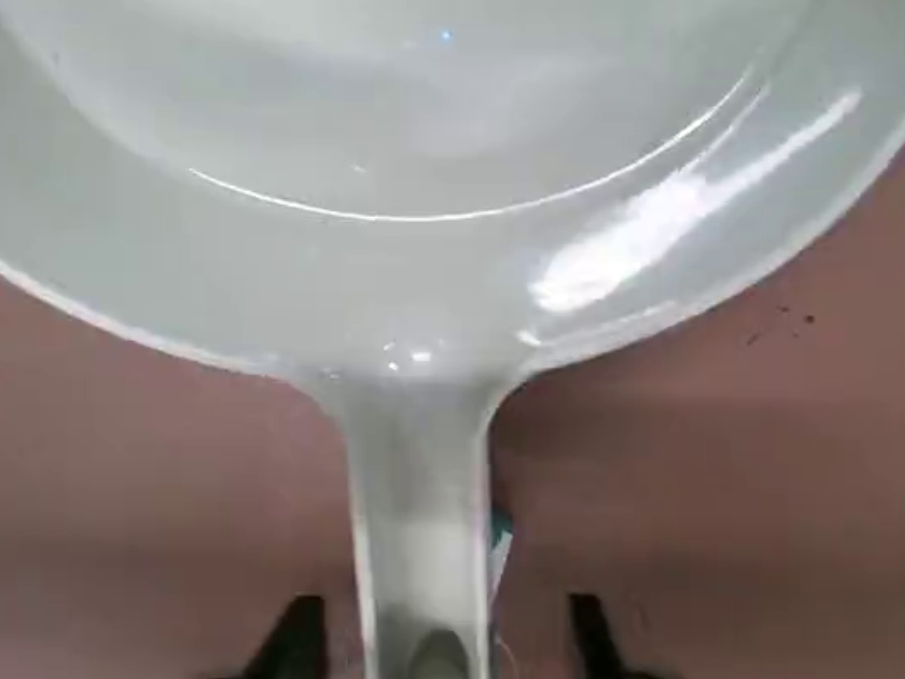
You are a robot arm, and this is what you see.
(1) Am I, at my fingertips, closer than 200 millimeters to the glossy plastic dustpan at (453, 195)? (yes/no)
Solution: yes
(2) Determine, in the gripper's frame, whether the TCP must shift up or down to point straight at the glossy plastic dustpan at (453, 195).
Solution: up
